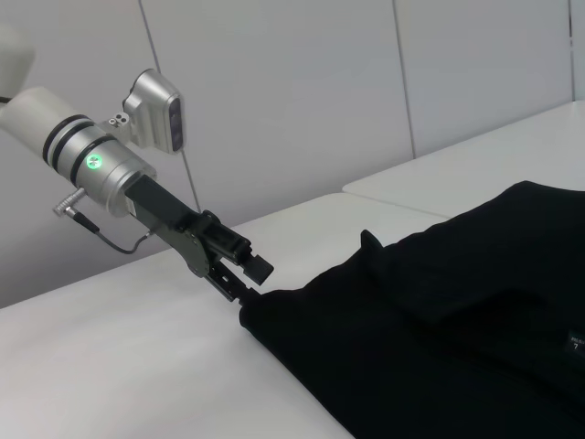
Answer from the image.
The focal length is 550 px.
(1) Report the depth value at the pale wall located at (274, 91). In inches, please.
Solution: That's 34.0 inches.
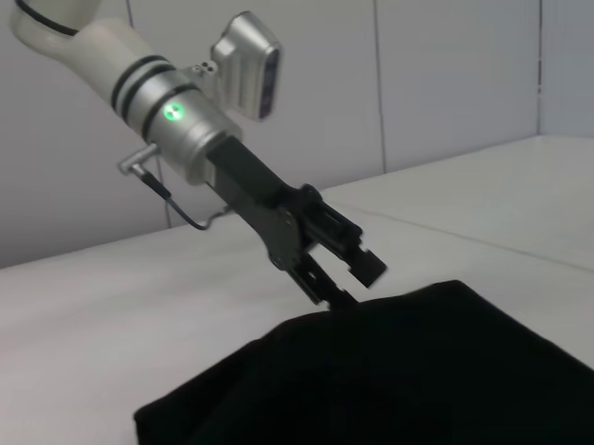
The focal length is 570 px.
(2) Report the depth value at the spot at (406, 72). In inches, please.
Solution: That's 39.9 inches.
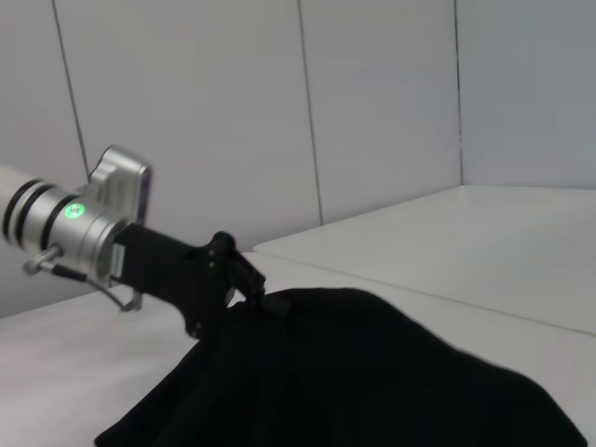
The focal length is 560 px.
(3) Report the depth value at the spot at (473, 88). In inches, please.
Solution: That's 47.6 inches.
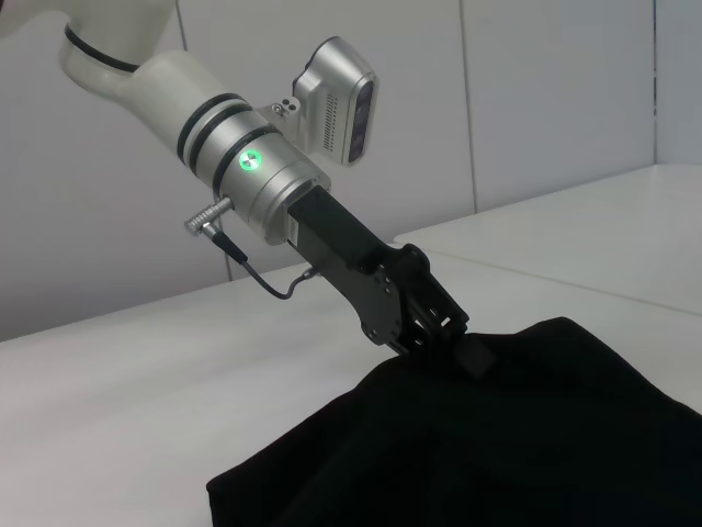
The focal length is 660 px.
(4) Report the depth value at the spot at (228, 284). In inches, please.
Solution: That's 32.5 inches.
